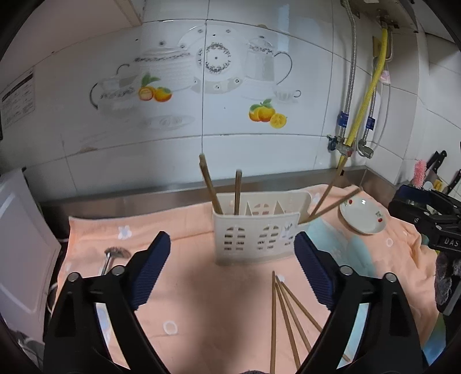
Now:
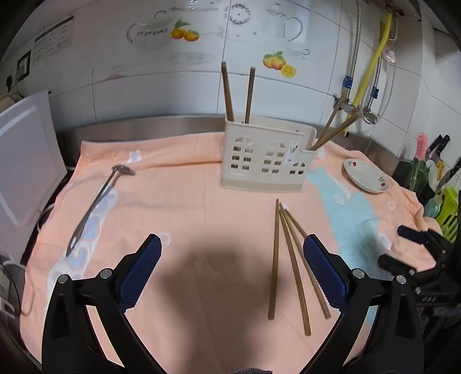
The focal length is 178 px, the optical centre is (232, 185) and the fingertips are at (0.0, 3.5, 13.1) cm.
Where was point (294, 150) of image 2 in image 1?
[289, 228]
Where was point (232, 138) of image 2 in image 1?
[222, 228]
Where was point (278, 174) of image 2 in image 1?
[273, 248]
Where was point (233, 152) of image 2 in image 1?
[225, 238]
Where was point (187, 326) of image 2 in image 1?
out of view
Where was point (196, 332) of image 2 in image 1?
out of view
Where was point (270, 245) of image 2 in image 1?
[268, 324]
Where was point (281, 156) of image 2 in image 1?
[275, 235]
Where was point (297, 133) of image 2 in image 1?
[291, 214]
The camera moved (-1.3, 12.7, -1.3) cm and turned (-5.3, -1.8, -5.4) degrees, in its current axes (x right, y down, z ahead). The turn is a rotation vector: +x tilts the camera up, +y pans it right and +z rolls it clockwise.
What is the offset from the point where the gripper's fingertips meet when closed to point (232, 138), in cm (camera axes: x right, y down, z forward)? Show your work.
Same point in image 1: (222, 228)
Lens distortion: small
Corrected for the turn = (222, 228) rotated by (5.3, 1.8, 5.4) degrees = (225, 210)
Parallax in y = 210 − 138 = 72 px
Pixels from centre = 210 − 185 = 25 px
Depth = (focal length × move down − pixels from centre × move ahead) ÷ parallax = (178 × 12.7 − 25 × (-1.3)) ÷ 72 = (2260.6 − (-32.5)) ÷ 72 = 2293.1 ÷ 72 = 31.8 cm
Right of the camera ≈ 0.0 cm
Down from the camera ≈ -8.6 cm
Offset = (right, down, depth) − fingertips = (0.0, -8.6, 31.8) − (0.0, 3.5, 13.1) = (0.0, -12.1, 18.7) cm
If I closed now, would that point be between the fingertips? no
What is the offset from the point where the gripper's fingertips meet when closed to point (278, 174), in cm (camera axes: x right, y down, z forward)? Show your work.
Same point in image 1: (273, 248)
Lens distortion: too large to triangulate
Depth ≈ 35.7 cm
Right of the camera ≈ 9.5 cm
Down from the camera ≈ -2.3 cm
Offset = (right, down, depth) − fingertips = (9.5, -2.3, 35.7) − (0.0, 3.5, 13.1) = (9.5, -5.8, 22.6) cm
If I closed now, would that point be between the fingertips? no
